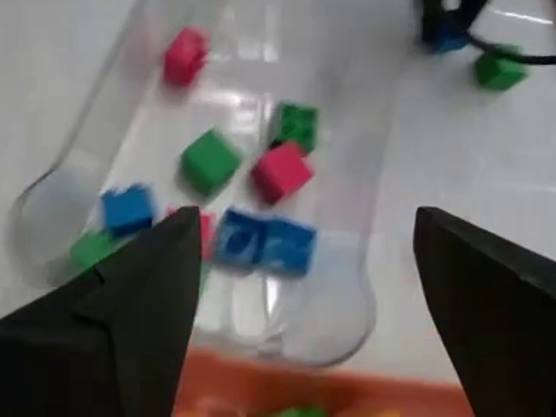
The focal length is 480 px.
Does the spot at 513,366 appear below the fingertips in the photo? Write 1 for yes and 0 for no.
1.
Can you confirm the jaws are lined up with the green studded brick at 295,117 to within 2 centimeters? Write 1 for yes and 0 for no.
0
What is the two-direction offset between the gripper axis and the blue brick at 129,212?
Move 8.9 centimeters to the left and 7.8 centimeters down.
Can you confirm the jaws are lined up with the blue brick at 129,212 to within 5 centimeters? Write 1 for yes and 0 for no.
0
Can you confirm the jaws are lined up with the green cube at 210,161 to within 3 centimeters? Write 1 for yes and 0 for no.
0
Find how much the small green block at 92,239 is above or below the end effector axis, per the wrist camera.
The small green block at 92,239 is 8.8 centimeters down.
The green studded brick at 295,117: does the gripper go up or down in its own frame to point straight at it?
Move down.
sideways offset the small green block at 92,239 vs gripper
It's 10.8 centimeters to the left.
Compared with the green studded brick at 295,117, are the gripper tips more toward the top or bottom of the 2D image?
The gripper tips are nearer the bottom of the 2D image than the green studded brick at 295,117.
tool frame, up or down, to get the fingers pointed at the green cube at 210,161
You'd move down.
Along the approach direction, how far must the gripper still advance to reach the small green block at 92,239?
That'd be 14.5 centimeters.
